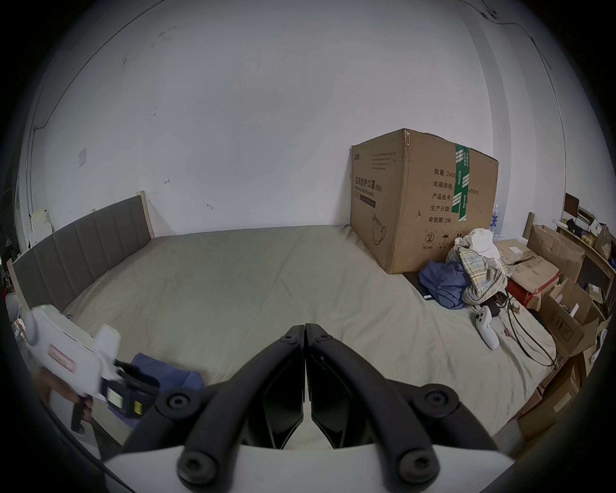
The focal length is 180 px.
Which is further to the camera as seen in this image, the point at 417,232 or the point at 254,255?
the point at 254,255

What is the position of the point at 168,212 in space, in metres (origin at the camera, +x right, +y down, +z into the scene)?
(-1.032, -0.257, 1.075)

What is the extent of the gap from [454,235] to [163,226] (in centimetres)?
177.7

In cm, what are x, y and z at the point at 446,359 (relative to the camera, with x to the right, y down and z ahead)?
(31.0, 25.3, 27.8)

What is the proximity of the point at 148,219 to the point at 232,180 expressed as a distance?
0.804 m

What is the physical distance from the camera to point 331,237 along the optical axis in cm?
95.6

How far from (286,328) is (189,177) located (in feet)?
3.789

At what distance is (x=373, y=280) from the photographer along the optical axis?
23.30 inches

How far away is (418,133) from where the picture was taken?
0.423 meters

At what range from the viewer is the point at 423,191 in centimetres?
49.8

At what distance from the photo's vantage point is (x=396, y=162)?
50.8cm

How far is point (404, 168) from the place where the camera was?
47.4cm

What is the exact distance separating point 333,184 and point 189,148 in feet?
3.228

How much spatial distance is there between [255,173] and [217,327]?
0.909 m

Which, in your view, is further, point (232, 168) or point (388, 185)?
point (232, 168)

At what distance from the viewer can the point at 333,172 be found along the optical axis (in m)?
1.054

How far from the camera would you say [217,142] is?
927 mm

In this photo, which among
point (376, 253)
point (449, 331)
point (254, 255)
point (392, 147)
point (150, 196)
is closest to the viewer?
point (449, 331)

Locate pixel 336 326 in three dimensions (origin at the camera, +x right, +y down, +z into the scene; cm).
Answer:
(6.9, 19.4, 41.4)

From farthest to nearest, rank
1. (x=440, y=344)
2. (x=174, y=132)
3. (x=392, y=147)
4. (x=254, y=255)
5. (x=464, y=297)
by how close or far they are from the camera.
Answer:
(x=174, y=132) > (x=254, y=255) > (x=392, y=147) > (x=464, y=297) > (x=440, y=344)

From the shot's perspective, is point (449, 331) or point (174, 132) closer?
point (449, 331)

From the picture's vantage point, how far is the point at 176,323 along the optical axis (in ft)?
1.311

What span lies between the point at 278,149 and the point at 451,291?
1091mm
